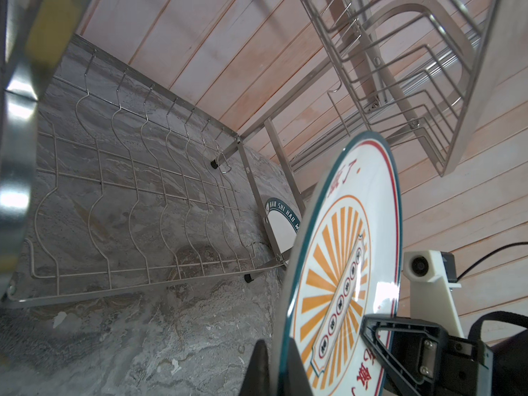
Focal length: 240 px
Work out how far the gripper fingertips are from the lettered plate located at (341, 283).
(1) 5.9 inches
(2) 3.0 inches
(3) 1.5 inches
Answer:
2
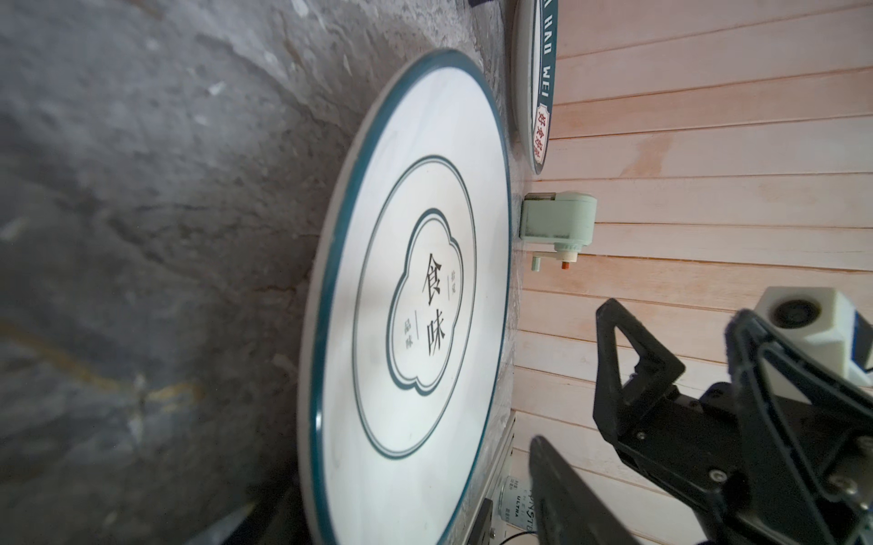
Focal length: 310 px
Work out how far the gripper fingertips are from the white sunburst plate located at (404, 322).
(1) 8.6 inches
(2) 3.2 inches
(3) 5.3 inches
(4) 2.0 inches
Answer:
4
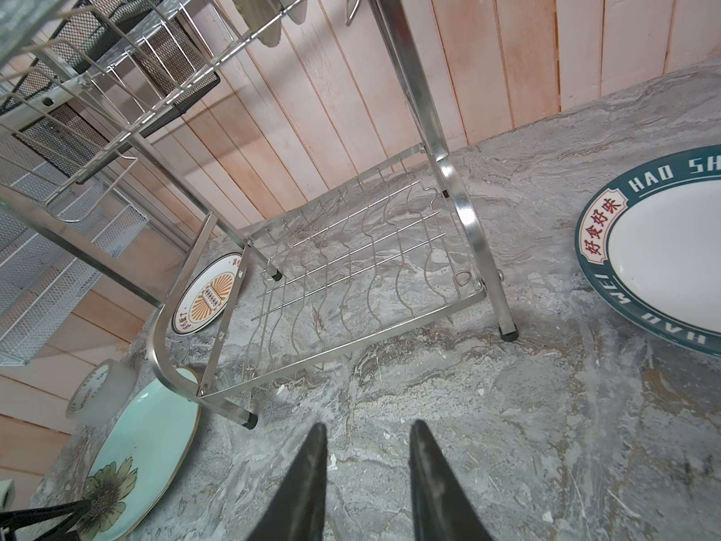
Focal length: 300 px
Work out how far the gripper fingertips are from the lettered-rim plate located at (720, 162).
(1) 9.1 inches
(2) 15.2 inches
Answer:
2
